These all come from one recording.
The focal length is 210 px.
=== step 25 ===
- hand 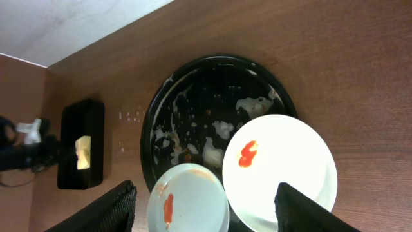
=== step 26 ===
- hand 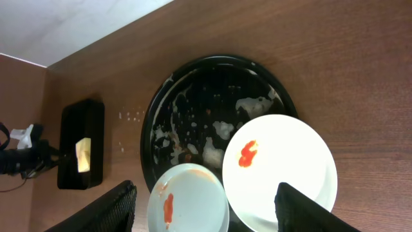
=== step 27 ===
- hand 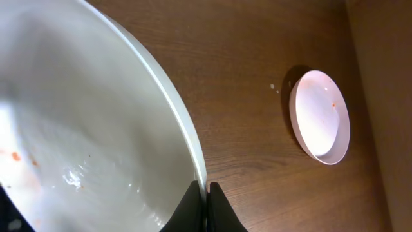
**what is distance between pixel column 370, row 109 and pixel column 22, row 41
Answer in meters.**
Around 0.706m.

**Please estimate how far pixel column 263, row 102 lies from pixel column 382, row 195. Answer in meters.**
Around 0.443m.

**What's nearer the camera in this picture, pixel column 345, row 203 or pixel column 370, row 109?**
Pixel column 345, row 203.

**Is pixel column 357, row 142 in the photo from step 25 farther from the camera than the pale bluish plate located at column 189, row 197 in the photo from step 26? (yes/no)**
No.

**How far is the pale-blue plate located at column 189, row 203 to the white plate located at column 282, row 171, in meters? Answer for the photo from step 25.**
Around 0.200m.

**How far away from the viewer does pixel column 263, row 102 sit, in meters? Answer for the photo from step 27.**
Around 0.353m.

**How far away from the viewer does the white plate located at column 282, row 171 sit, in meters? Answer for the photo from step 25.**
Around 0.341m.

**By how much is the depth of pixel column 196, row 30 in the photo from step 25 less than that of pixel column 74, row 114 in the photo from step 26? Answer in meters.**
0.200m.

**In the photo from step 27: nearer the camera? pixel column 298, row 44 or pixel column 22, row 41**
Pixel column 22, row 41.

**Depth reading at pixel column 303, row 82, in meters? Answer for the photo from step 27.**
Around 0.407m.

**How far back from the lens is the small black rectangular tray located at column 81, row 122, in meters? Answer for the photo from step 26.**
Around 0.708m.

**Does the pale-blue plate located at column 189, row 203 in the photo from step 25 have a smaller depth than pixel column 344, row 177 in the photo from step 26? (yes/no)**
No.

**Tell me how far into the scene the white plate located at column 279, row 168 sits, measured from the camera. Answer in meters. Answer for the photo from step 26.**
Around 0.344m.

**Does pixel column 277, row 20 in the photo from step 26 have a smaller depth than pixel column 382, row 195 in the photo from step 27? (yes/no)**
Yes.

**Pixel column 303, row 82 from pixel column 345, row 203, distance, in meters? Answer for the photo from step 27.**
Around 0.265m.

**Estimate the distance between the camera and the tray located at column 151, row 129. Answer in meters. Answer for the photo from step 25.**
Around 0.524m.

